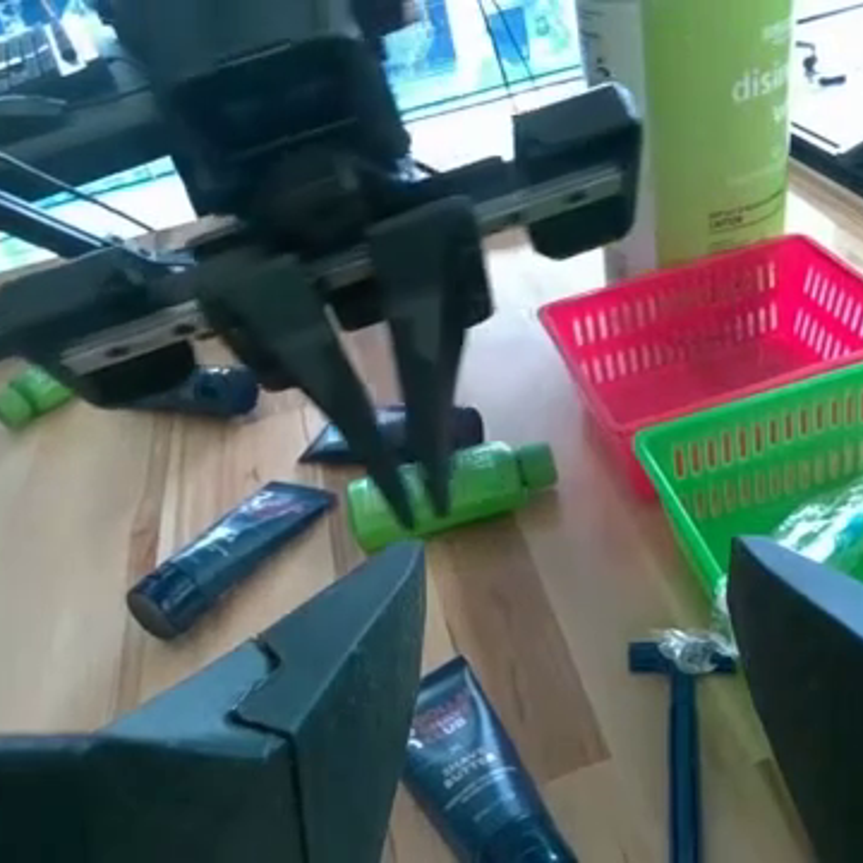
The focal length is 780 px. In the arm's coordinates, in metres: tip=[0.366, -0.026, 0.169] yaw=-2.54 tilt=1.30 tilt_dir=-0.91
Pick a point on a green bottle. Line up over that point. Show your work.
Green bottle: pixel (447, 487)
Where the gripper would land: below the image
Error right in the image ≈ -0.038 m
Error up in the image ≈ 0.076 m
Image right, in the arm's axes = (cos(yaw), sin(yaw)) = (cos(-2.54), sin(-2.54)) = (-0.824, -0.566)
Image up, in the arm's axes = (-sin(yaw), cos(yaw)) = (0.566, -0.824)
Move = error right * image right + error up * image up = -0.038 * (-0.824, -0.566) + 0.076 * (0.566, -0.824) = (0.074, -0.041) m
Goal = tip + move = (0.366, -0.026) + (0.074, -0.041) = (0.440, -0.067) m
Length of the move = sqrt(0.074^2 + (-0.041)^2) = 0.085 m
Already lined up (within 0.02 m)? 0.085 >= 0.02, so no
